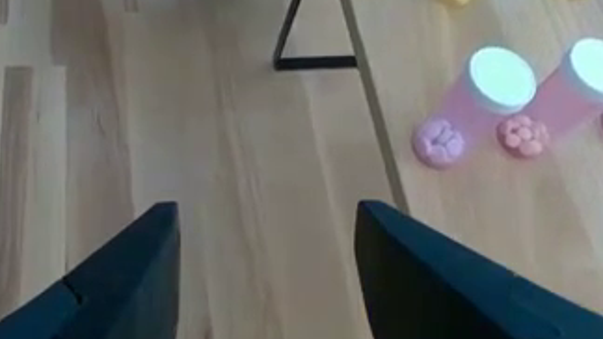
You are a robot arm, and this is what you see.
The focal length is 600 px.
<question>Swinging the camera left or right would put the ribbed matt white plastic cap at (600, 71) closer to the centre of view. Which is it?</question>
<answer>right</answer>
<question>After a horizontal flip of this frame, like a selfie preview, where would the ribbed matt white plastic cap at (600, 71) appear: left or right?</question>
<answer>left</answer>
